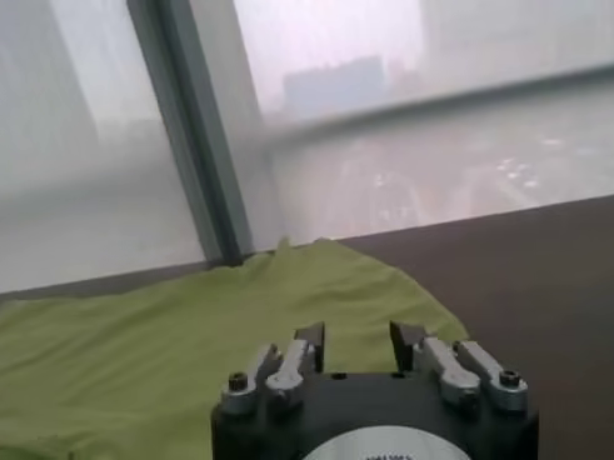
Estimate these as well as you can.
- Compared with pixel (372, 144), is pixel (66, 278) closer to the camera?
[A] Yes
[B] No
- [B]
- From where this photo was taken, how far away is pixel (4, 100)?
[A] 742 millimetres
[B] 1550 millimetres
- [A]
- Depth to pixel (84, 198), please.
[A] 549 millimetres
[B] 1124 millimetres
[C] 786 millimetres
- [C]
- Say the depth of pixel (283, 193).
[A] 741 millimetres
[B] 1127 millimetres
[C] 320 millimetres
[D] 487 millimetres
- [A]
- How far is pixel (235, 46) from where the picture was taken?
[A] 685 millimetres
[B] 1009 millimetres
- [A]
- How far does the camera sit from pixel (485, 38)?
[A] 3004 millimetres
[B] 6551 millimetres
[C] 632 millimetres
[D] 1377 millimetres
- [C]
